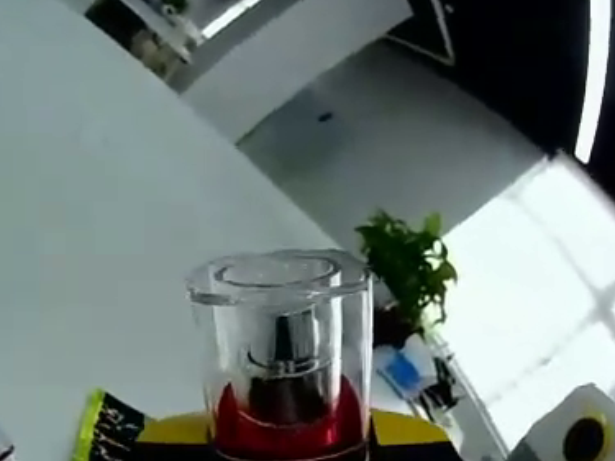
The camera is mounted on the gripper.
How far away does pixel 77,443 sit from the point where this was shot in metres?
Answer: 0.13m
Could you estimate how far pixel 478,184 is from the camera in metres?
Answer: 2.43m
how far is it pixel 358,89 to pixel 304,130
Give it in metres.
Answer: 0.69m
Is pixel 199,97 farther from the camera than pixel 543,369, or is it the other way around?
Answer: pixel 199,97
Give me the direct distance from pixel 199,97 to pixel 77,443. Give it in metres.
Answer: 2.68m
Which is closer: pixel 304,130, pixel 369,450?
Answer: pixel 369,450
